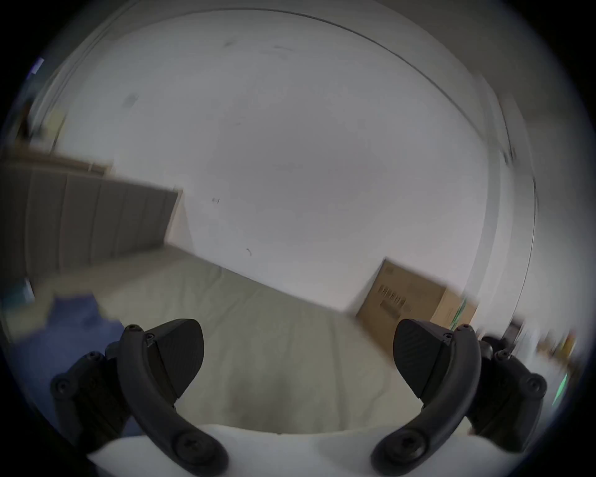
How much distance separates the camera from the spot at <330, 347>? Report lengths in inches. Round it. 27 inches
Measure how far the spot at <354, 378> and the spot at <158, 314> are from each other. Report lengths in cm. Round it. 74 centimeters
